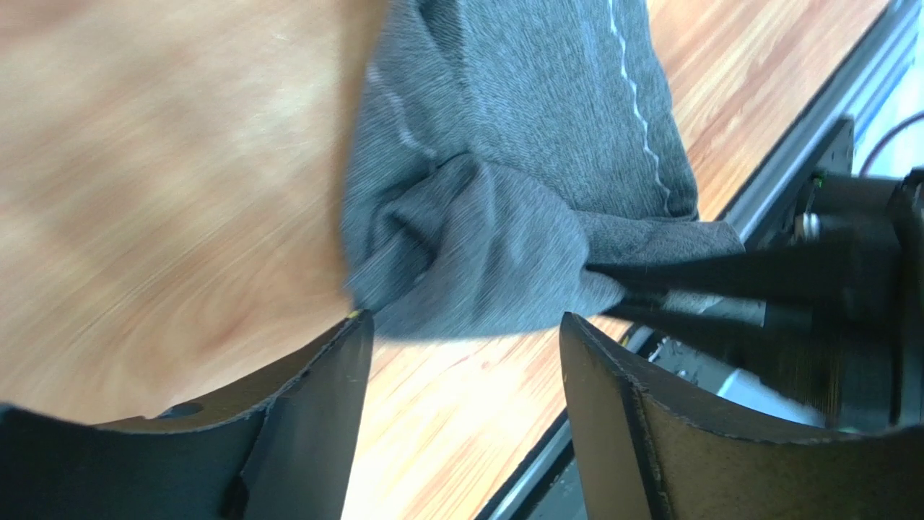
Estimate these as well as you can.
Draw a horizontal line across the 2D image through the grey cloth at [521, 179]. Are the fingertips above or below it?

below

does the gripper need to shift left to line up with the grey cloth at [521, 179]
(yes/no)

no

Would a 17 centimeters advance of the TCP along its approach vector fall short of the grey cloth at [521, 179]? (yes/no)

no

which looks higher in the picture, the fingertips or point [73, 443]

the fingertips

